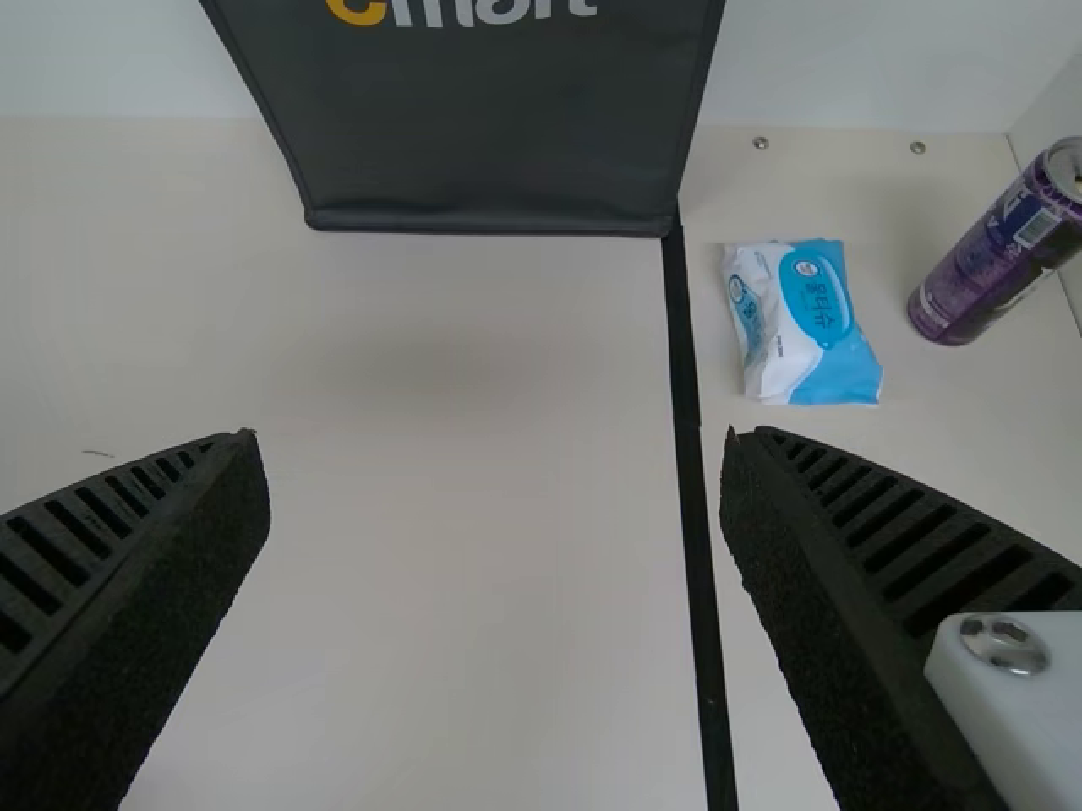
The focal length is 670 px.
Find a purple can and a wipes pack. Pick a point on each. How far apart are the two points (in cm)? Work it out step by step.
Purple can: at (1027, 235), depth: about 39.7 cm
Wipes pack: at (808, 355), depth: about 43.7 cm
Difference in the image plane: about 13.6 cm
Depth difference = 43.7 - 39.7 = 4.0 cm
Total distance = sqrt(difference in the image plane^2 + depth difference^2) = sqrt(13.6^2 + 4.0^2) = 14.2 cm
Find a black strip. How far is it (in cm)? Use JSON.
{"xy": [719, 769], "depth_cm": 38.1}
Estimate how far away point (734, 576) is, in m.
0.427
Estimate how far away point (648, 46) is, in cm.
39.7
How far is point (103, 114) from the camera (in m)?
0.589
